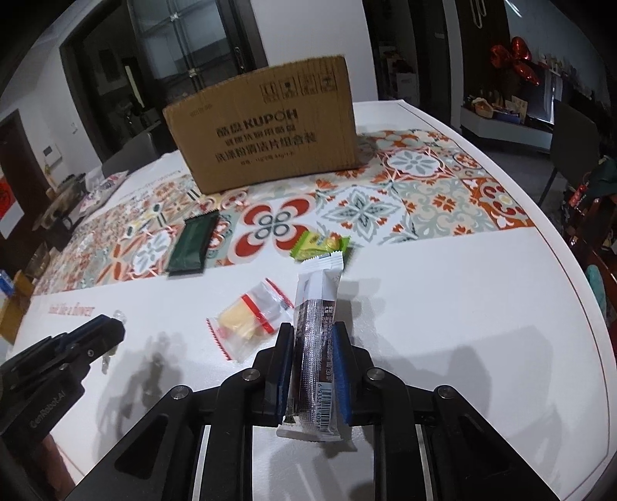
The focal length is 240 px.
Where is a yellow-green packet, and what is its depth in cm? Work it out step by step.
Pixel: (311, 244)
Endpoints: (292, 248), (348, 236)
Apparent span = sqrt((348 - 292)^2 + (248 - 236)^2) = 57 px
Real span: about 4.9 cm
Distance from the camera = focal length * real span / apparent span = 240 * 4.9 / 57 = 20.6 cm
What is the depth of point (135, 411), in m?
0.132
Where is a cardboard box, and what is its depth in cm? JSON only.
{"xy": [277, 122], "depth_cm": 23.7}
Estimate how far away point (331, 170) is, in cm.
29.1
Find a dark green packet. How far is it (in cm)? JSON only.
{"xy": [187, 258], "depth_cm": 22.4}
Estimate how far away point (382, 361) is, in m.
0.137
